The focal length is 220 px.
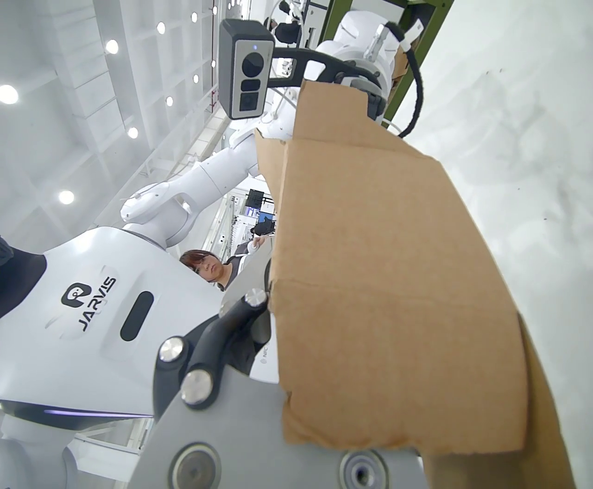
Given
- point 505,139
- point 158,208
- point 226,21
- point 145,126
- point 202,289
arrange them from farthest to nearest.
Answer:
point 145,126 → point 158,208 → point 202,289 → point 505,139 → point 226,21

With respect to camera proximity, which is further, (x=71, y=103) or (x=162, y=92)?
(x=162, y=92)

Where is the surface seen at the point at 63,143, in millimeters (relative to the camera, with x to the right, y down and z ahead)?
(-3672, -1478, 3336)

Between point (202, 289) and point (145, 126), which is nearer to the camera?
point (202, 289)

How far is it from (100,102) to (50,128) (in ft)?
3.174

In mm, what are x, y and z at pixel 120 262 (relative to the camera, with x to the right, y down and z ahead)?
(-248, 43, 317)

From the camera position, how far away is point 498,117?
0.778 feet

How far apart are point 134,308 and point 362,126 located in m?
0.354

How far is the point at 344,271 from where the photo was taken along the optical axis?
62mm

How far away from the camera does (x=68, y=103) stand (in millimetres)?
3256

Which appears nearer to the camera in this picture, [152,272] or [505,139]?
[505,139]

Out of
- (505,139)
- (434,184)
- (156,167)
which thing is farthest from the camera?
(156,167)

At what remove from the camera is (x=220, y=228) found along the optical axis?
556.4 centimetres

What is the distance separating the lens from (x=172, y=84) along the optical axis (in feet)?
16.211

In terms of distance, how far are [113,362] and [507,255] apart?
472 mm

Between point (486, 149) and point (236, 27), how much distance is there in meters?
0.302

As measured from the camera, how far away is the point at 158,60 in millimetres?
4412

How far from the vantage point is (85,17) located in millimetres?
2988

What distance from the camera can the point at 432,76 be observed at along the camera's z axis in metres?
0.369

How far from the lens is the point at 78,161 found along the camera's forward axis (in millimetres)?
3561

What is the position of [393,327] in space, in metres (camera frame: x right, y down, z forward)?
(0.027, 0.024, 0.055)

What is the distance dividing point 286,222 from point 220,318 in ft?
0.133

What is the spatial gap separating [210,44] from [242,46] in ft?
26.092
